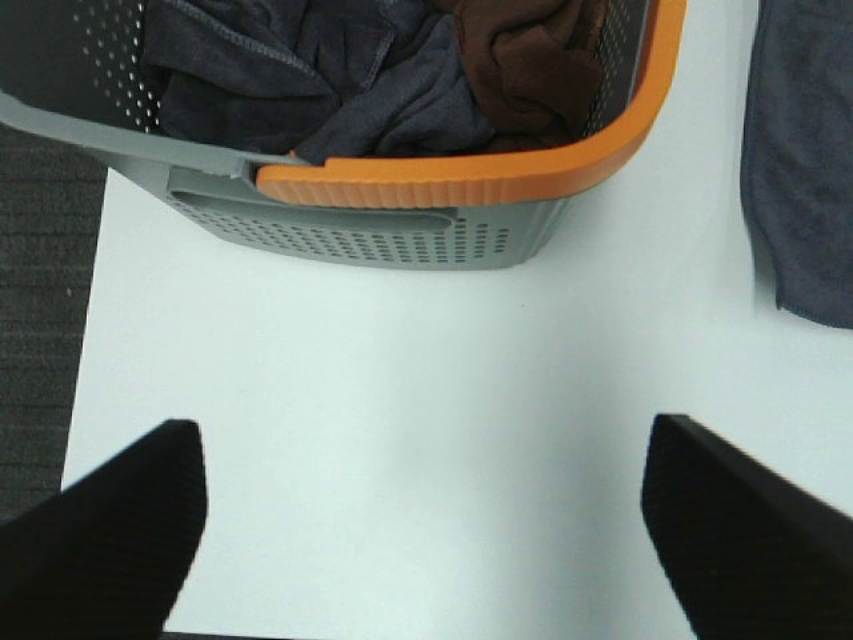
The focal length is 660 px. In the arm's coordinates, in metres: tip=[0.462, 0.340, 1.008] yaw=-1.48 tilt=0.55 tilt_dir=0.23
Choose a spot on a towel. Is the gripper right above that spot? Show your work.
Towel: pixel (807, 175)
Where the gripper would land: (450, 426)
Error right in the picture ≈ 0.219 m
Error up in the picture ≈ 0.158 m
Picture right, in the arm's axes = (cos(yaw), sin(yaw)) = (cos(-1.48), sin(-1.48)) = (0.091, -0.996)
Picture up, in the arm's axes = (-sin(yaw), cos(yaw)) = (0.996, 0.091)
Move = error right · picture right + error up · picture up = 0.219 · (0.091, -0.996) + 0.158 · (0.996, 0.091) = (0.177, -0.204) m
Target = tip + move = (0.462, 0.340) + (0.177, -0.204) = (0.639, 0.136) m
Distance to move = √(0.177² + (-0.204)²) = 0.270 m
Lined up (within 0.02 m)? 0.270 ≥ 0.02, so no
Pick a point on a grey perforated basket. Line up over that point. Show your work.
Grey perforated basket: pixel (388, 234)
Where the gripper would land: (450, 426)
Error right in the picture ≈ -0.029 m
Error up in the picture ≈ 0.092 m
Picture right, in the arm's axes = (cos(yaw), sin(yaw)) = (cos(-1.48), sin(-1.48)) = (0.091, -0.996)
Picture up, in the arm's axes = (-sin(yaw), cos(yaw)) = (0.996, 0.091)
Move = error right · picture right + error up · picture up = -0.029 · (0.091, -0.996) + 0.092 · (0.996, 0.091) = (0.089, 0.037) m
Target = tip + move = (0.462, 0.340) + (0.089, 0.037) = (0.551, 0.377) m
Distance to move = √(0.089² + 0.037²) = 0.096 m
Lined up to begin with (within 0.02 m)? 0.096 ≥ 0.02, so no
